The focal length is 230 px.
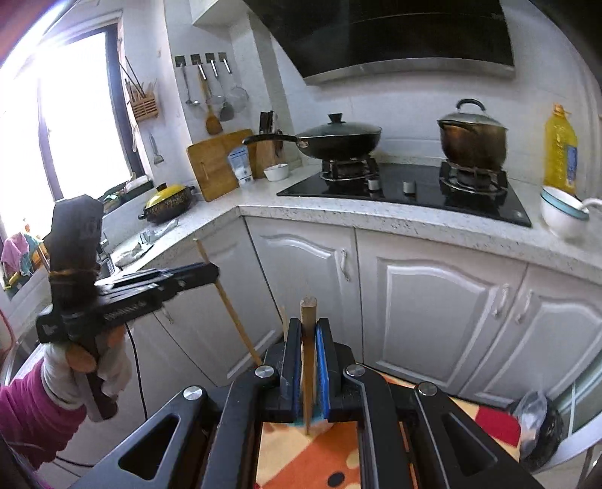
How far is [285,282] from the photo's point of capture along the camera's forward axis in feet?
3.029

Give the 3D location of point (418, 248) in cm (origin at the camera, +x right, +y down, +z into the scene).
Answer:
(26.6, -4.3, 48.9)

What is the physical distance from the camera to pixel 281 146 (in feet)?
3.284

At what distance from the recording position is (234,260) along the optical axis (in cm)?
85.3

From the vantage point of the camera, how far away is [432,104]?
0.646m

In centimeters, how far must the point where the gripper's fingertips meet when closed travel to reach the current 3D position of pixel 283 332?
111.1

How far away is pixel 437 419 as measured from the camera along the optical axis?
0.047 m

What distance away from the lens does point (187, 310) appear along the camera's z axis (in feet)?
2.390

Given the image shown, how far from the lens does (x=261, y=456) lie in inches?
13.14

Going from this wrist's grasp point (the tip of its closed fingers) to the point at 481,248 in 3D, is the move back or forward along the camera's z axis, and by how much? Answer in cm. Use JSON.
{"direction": "forward", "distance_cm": 23.5}

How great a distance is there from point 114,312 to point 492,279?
623mm

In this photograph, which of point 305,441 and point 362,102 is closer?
point 305,441

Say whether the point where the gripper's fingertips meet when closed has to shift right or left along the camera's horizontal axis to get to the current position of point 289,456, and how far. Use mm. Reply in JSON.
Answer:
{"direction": "left", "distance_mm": 27}

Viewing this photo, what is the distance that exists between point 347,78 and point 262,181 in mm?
644

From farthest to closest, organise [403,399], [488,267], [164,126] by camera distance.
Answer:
[164,126], [488,267], [403,399]

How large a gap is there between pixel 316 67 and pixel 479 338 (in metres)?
1.166

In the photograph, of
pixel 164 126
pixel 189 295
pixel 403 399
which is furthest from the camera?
pixel 164 126

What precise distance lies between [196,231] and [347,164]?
0.573 meters

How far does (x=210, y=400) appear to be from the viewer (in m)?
0.064

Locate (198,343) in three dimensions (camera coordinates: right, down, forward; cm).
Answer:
(-39.8, 29.4, 78.6)

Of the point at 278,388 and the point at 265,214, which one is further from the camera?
the point at 265,214

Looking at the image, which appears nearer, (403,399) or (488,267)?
(403,399)

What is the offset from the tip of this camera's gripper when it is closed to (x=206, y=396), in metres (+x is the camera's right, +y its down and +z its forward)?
(-0.033, 0.006, -0.067)

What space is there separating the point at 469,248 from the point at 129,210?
4.421ft

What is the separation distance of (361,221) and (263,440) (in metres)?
0.525

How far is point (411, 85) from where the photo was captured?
64.6 centimetres

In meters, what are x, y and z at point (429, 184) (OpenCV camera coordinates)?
(0.370, -0.240, 0.581)
